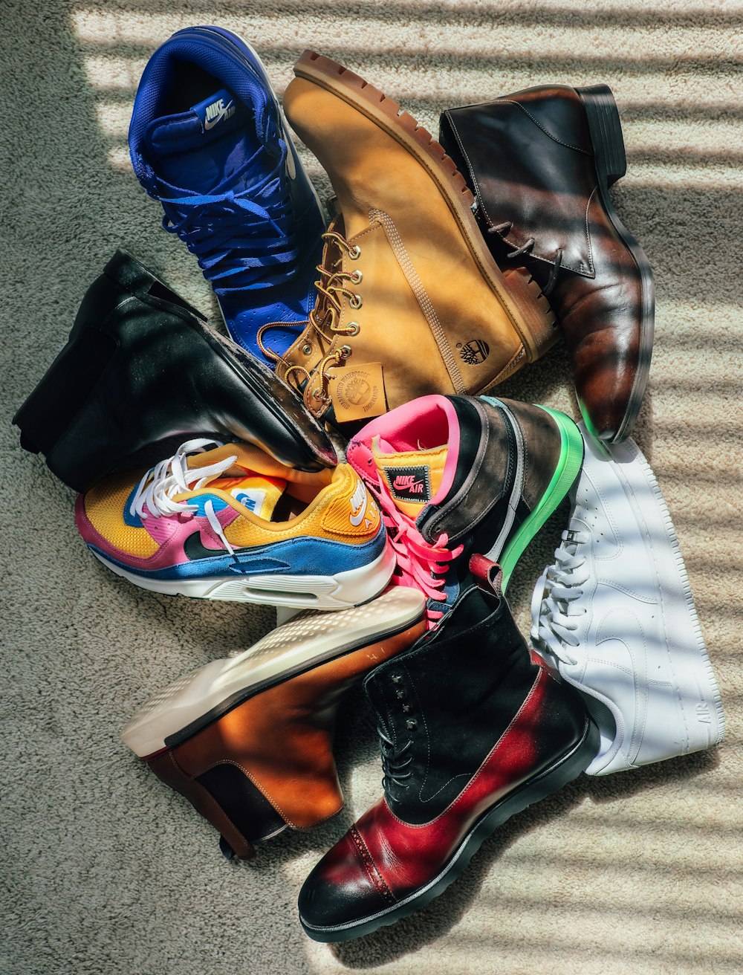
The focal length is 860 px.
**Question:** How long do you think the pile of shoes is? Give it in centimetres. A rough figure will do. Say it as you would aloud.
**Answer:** Sixty-seven centimetres

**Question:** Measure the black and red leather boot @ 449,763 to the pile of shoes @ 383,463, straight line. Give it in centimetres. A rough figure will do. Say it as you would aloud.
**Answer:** Twenty-five centimetres

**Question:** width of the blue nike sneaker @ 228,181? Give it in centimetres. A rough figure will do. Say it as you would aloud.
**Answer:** Eleven centimetres

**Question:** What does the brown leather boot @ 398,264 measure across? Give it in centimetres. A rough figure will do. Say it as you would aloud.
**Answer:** Fourteen centimetres

